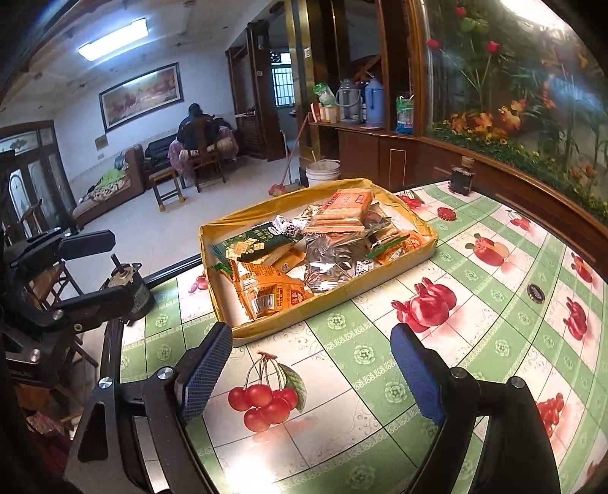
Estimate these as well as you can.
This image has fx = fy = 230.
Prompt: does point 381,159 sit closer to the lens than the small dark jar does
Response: No

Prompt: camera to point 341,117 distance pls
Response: From the lens, point 341,117 is about 1501 millimeters away.

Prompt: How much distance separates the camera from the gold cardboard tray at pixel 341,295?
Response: Relative to the camera, the gold cardboard tray at pixel 341,295 sits at a depth of 242 millimeters.

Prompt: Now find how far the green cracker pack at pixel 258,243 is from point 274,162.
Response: distance from point 274,162 to the green cracker pack at pixel 258,243 is roughly 3557 millimeters

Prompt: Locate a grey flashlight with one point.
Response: I can't tell, because I don't see any grey flashlight.

